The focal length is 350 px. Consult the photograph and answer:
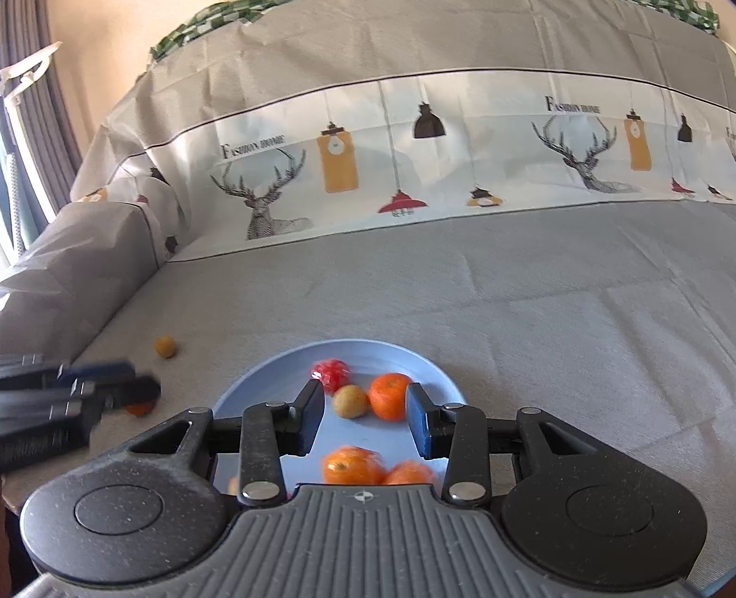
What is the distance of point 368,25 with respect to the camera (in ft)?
1.585

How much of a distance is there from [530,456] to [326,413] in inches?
8.57

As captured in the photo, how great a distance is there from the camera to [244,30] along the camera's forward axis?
49.6cm

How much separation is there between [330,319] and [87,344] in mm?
344

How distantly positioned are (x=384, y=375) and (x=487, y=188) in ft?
1.413

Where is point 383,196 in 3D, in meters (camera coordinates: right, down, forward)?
(0.027, -0.175, 0.583)

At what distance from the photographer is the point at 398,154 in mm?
571

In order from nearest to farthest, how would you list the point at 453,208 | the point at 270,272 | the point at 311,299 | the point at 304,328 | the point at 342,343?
the point at 342,343 < the point at 304,328 < the point at 311,299 < the point at 270,272 < the point at 453,208

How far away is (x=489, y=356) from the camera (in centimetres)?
28.8

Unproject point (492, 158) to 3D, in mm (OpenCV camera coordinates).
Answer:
(218, -248, 555)

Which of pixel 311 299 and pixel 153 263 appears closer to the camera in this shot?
pixel 311 299

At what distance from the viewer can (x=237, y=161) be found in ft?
1.955

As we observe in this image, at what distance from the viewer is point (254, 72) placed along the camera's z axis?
1.720 ft

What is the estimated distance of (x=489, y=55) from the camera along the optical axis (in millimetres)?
485

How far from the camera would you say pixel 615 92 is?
46.8 centimetres

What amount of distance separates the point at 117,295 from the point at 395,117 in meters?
0.536

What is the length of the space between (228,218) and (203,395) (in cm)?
41.7

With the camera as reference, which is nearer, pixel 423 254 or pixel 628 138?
pixel 423 254

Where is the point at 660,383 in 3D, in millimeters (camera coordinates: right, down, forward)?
(247, 69, 212)

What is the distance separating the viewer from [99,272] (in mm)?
396

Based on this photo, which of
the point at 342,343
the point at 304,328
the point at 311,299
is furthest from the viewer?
the point at 311,299

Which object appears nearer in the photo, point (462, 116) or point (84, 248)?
point (84, 248)

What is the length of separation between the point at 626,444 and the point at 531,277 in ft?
0.713
